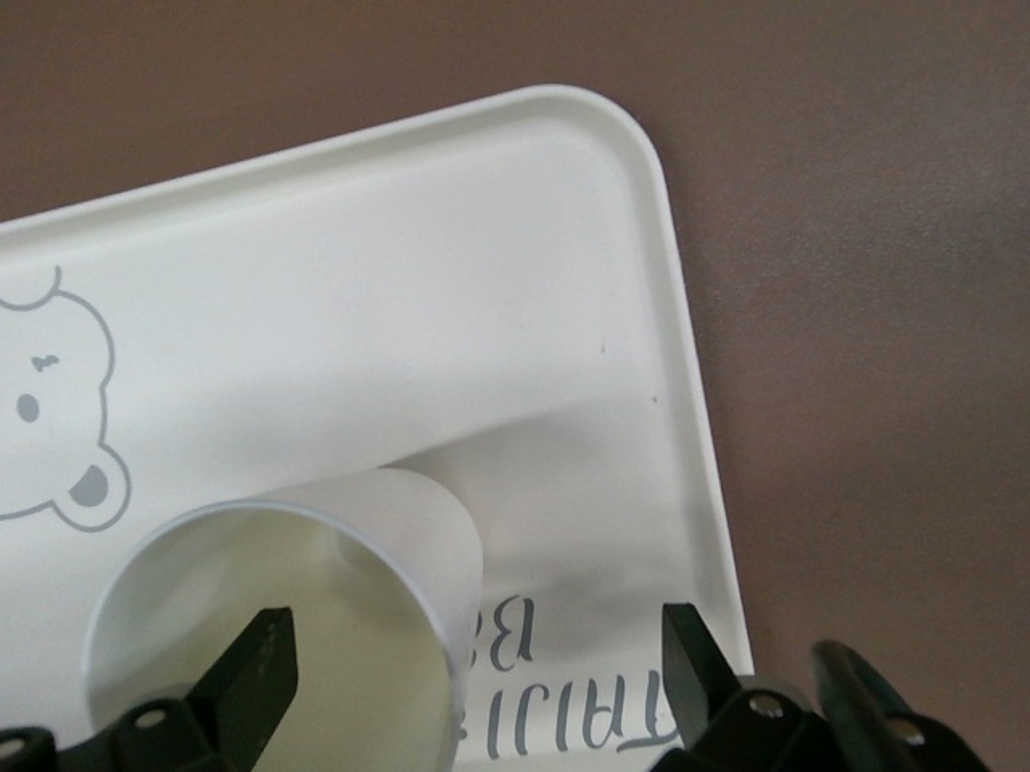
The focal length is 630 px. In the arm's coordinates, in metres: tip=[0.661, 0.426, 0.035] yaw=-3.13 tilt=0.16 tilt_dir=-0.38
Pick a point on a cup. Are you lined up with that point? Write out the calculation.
Cup: pixel (195, 587)
Where the gripper would land: (477, 615)
Offset right in the picture ≈ -0.067 m
Offset up in the picture ≈ 0.012 m
Picture right, in the arm's axes = (cos(yaw), sin(yaw)) = (cos(-3.13), sin(-3.13)) = (-1.000, -0.012)
Picture up, in the arm's axes = (-sin(yaw), cos(yaw)) = (0.012, -1.000)
Move = offset right × picture right + offset up × picture up = -0.067 × (-1.000, -0.012) + 0.012 × (0.012, -1.000) = (0.067, -0.011) m
New position = tip + move = (0.661, 0.426) + (0.067, -0.011) = (0.728, 0.415) m
Length of the move = √(0.067² + (-0.011)²) = 0.068 m
Lined up (within 0.02 m)? 0.068 ≥ 0.02, so no
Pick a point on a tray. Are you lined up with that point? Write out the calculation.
Tray: pixel (441, 296)
Where the gripper would land: (477, 615)
Offset right in the picture ≈ -0.016 m
Offset up in the picture ≈ 0.086 m
Picture right, in the arm's axes = (cos(yaw), sin(yaw)) = (cos(-3.13), sin(-3.13)) = (-1.000, -0.012)
Picture up, in the arm's axes = (-sin(yaw), cos(yaw)) = (0.012, -1.000)
Move = offset right × picture right + offset up × picture up = -0.016 × (-1.000, -0.012) + 0.086 × (0.012, -1.000) = (0.017, -0.086) m
New position = tip + move = (0.661, 0.426) + (0.017, -0.086) = (0.678, 0.340) m
Length of the move = √(0.017² + (-0.086)²) = 0.088 m
Lined up (within 0.02 m)? 0.088 ≥ 0.02, so no
